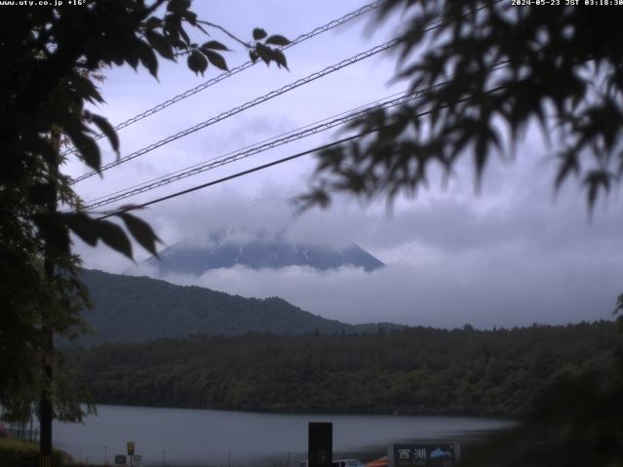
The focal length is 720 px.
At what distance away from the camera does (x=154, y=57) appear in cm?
368

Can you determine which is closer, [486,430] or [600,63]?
[486,430]

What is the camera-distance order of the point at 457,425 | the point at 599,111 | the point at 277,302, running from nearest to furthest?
the point at 599,111 → the point at 457,425 → the point at 277,302

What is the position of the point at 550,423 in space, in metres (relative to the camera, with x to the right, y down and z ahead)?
(0.51, 0.41, 1.54)

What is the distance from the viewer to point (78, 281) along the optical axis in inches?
277

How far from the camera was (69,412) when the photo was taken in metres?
8.98

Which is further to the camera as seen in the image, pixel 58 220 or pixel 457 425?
pixel 457 425

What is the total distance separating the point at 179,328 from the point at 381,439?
17.7m

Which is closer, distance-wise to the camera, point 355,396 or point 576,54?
point 576,54

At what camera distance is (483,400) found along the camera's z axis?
364 inches

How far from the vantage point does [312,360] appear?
43.8m

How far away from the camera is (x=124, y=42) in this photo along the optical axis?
352 cm

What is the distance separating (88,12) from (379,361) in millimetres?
33159

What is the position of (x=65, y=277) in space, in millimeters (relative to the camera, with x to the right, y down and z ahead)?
(-2765, 494, 8127)

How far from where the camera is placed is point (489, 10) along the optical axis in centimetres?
186

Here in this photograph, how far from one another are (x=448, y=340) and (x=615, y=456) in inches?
961

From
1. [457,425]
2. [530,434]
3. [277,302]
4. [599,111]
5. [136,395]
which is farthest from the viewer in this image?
[277,302]

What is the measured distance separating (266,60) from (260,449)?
37.3 m

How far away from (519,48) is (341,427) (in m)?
41.1

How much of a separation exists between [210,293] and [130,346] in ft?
74.1

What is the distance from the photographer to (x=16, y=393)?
5145 millimetres

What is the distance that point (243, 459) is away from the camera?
3490 cm

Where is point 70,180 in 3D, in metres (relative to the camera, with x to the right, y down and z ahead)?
(-3.11, -0.68, 9.34)
